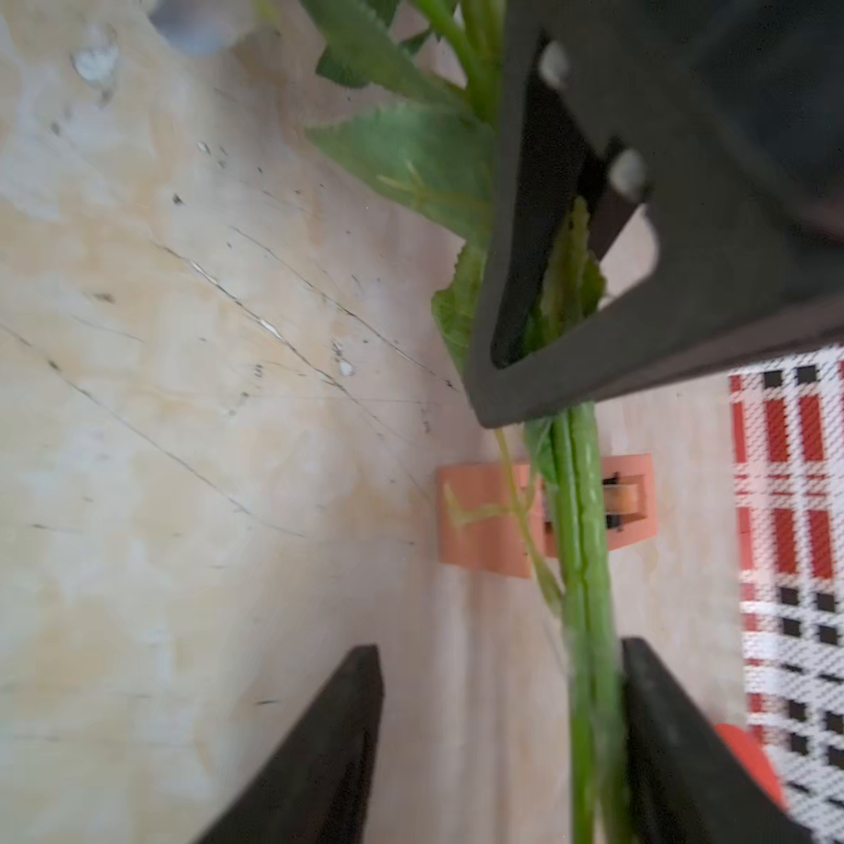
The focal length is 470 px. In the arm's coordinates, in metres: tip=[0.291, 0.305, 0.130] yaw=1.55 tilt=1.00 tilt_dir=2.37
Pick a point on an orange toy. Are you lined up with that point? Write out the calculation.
Orange toy: pixel (484, 546)
Going straight down, the gripper lands at: (264, 607)
Gap right in the image ≈ 0.081 m
Gap up in the image ≈ 0.020 m
Image right, in the arm's axes = (cos(yaw), sin(yaw)) = (cos(1.55), sin(1.55)) = (0.021, 1.000)
Image up, in the arm's axes = (-sin(yaw), cos(yaw)) = (-1.000, 0.021)
Move = gap right × image right + gap up × image up = 0.081 × (0.021, 1.000) + 0.020 × (-1.000, 0.021) = (-0.018, 0.081) m
Target = tip + move = (0.291, 0.305) + (-0.018, 0.081) = (0.273, 0.386) m
Length of the move = √((-0.018)² + 0.081²) = 0.083 m
Lined up (within 0.02 m)? 0.083 ≥ 0.02, so no
